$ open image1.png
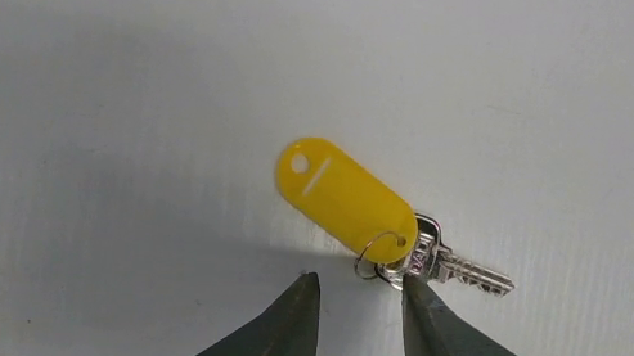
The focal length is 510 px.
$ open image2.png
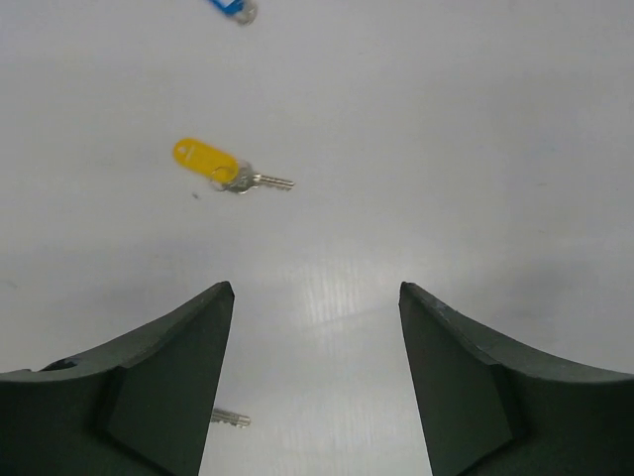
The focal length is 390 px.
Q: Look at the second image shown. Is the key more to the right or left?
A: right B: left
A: B
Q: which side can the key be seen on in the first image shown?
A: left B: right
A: B
